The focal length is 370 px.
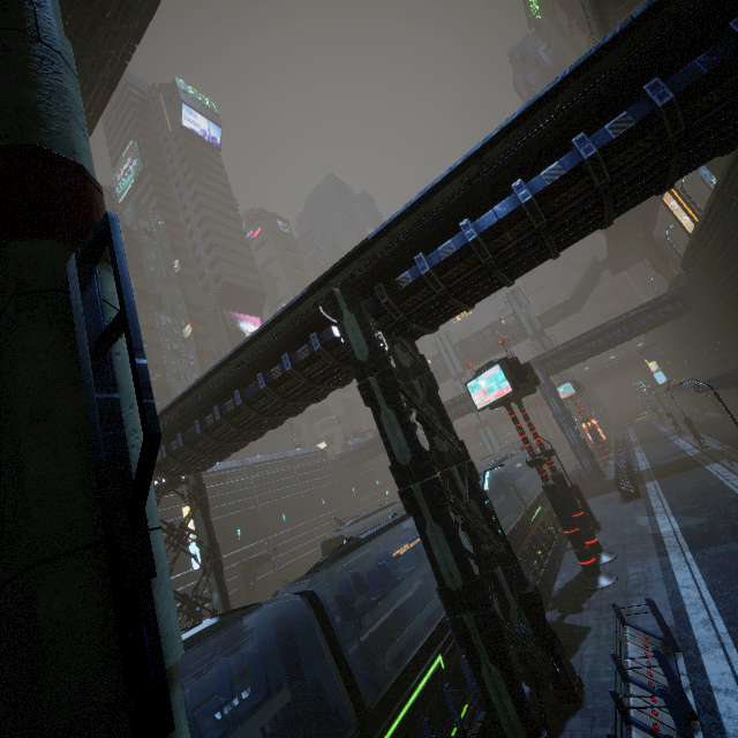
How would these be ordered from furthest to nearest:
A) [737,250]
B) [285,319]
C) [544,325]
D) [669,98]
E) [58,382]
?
[544,325], [737,250], [285,319], [669,98], [58,382]

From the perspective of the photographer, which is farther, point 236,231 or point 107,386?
point 236,231

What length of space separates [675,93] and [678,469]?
27.7m

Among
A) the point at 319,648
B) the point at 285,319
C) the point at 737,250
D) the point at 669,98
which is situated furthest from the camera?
the point at 737,250

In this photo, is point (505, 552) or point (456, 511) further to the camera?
point (505, 552)

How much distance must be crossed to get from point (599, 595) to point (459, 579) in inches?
343

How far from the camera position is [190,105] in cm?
7206

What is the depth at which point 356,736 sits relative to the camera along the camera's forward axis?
7.50 metres

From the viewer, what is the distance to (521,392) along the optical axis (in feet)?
62.4

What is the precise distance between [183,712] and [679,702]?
9920 millimetres

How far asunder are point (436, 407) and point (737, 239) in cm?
1843

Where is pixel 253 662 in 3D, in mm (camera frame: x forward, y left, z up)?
(7465, 2344, -5937)

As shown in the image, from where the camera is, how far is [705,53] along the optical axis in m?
6.57

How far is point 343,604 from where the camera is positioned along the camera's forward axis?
9648 millimetres

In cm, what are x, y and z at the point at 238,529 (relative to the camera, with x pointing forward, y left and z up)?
(3347, 1187, -1459)

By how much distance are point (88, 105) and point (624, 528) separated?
35178mm

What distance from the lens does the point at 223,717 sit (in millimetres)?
7535

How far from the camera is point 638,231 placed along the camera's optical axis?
150ft

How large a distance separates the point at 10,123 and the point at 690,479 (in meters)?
31.5

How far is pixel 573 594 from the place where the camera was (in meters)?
14.2

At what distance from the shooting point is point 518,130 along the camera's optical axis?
8.04m

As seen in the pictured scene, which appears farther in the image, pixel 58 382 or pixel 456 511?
pixel 456 511

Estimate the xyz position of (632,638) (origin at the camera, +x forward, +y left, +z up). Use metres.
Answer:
(9.27, -6.62, -6.76)
